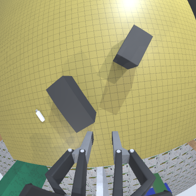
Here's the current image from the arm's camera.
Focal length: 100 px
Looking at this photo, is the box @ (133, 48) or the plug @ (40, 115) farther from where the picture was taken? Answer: plug
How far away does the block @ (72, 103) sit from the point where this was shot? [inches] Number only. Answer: 8.0
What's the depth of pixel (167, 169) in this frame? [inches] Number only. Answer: 56.2
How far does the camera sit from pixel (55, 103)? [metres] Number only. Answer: 0.205
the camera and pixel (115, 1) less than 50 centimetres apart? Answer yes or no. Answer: Yes
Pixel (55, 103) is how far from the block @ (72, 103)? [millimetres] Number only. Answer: 37
